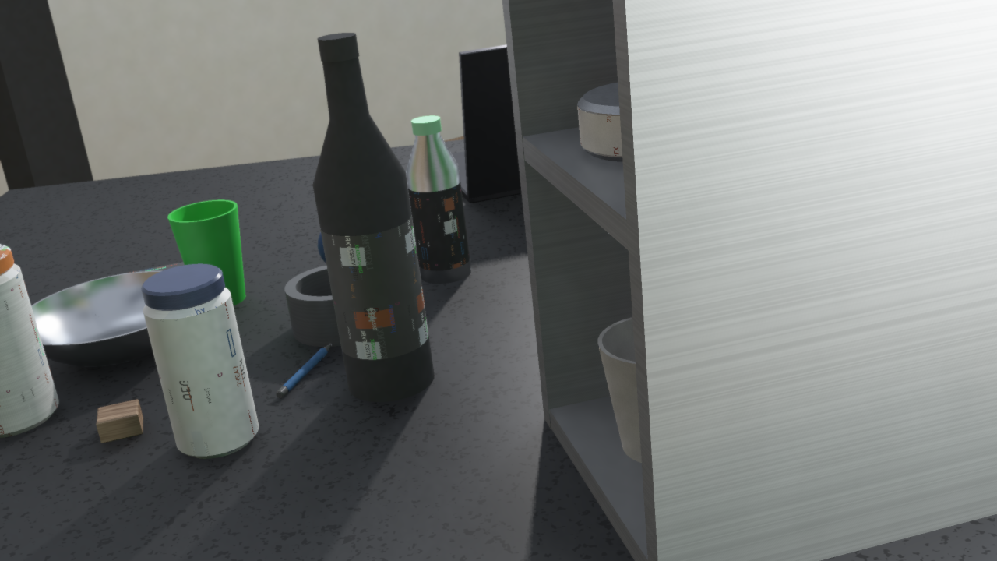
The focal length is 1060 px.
Looking through the camera, the pen seen at column 302, row 372 is about 0.957 m away.
The distance between the camera and the block seen at column 119, row 421 comes out to 0.882 m.
In camera coordinates, the bottle seen at column 368, row 240 has a depth of 0.847 m.
